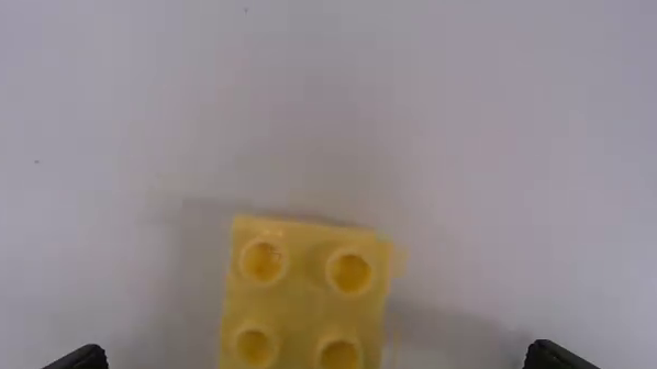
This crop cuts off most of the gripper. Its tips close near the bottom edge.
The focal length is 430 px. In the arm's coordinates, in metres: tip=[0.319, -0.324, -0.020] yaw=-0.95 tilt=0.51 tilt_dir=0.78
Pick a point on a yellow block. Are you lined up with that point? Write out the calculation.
Yellow block: at (299, 326)
Going straight down, the gripper lands at: (320, 354)
Gap right in the image ≈ -0.003 m
Gap up in the image ≈ 0.012 m
Image right, in the arm's axes = (cos(yaw), sin(yaw)) = (cos(-0.95), sin(-0.95)) = (0.582, -0.813)
Image up, in the arm's axes = (-sin(yaw), cos(yaw)) = (0.813, 0.582)
Move = gap right × image right + gap up × image up = -0.003 × (0.582, -0.813) + 0.012 × (0.813, 0.582) = (0.008, 0.009) m
New position = tip + move = (0.319, -0.324) + (0.008, 0.009) = (0.327, -0.315) m
Length of the move = √(0.008² + 0.009²) = 0.012 m
Lined up (within 0.02 m)? 0.012 < 0.02, so yes
